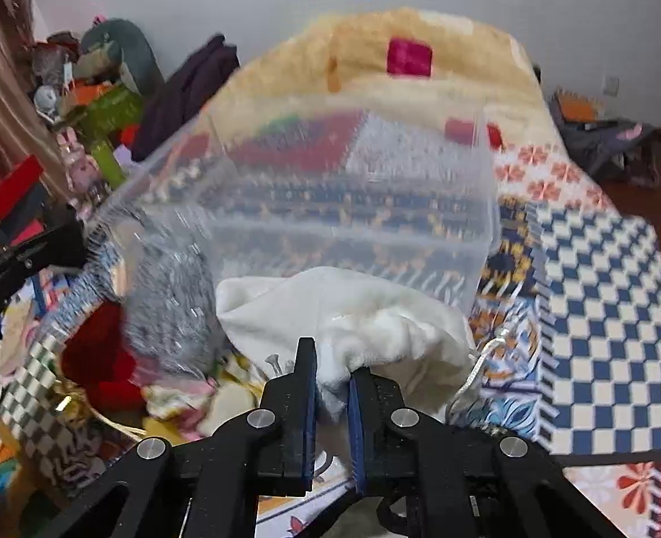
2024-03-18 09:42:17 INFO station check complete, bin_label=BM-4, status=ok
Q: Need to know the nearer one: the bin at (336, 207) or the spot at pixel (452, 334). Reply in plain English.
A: The spot at pixel (452, 334).
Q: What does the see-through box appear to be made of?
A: It seems to be made of clear plastic.
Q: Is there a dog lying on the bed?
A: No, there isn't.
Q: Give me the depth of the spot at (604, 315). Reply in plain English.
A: The spot at (604, 315) sits about 18.0 centimeters away.
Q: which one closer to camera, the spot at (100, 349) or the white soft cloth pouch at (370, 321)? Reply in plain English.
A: The white soft cloth pouch, I think.
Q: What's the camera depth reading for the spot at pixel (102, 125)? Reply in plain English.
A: 127.6 centimeters, roughly.
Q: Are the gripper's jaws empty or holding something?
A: Holding something
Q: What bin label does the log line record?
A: The log line records the bin label BM-4.
